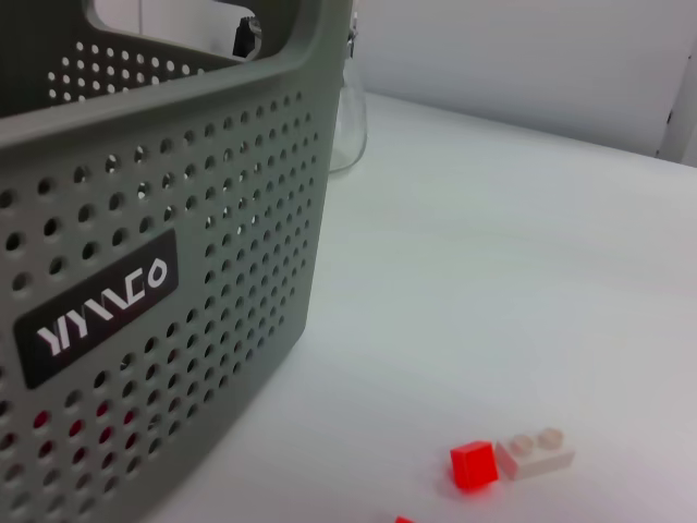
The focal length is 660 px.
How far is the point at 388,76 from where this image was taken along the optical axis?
853mm

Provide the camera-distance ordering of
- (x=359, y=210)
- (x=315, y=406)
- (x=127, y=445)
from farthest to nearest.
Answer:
(x=359, y=210) > (x=315, y=406) > (x=127, y=445)

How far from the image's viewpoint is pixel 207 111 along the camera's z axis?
0.196 metres

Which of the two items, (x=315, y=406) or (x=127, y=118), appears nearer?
(x=127, y=118)

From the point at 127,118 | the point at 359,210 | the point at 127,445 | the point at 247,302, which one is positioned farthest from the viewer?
the point at 359,210

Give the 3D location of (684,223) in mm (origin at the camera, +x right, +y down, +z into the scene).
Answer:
(291, -36, 568)

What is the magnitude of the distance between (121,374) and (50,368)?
0.095 feet

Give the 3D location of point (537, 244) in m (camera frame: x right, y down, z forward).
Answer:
(0.147, -0.016, 0.499)

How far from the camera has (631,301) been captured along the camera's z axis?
0.436 metres

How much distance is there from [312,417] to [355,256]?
16.5 centimetres

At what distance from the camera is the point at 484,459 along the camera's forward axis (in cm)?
27.8

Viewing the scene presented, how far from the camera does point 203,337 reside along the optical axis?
0.233 metres

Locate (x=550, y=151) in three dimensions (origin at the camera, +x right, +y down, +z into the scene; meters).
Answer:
(0.224, -0.122, 0.713)

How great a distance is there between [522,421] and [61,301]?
0.748 feet

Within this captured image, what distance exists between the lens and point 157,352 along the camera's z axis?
209mm

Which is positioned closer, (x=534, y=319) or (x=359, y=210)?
(x=534, y=319)

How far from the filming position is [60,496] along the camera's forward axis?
0.189 metres

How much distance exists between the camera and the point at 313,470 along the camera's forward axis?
0.277 meters

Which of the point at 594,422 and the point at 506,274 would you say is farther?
the point at 506,274

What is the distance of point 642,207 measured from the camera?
592 mm

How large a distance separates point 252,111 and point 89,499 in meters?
0.131

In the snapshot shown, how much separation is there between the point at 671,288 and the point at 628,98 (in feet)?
1.250

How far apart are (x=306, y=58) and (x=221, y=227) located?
6.5 centimetres
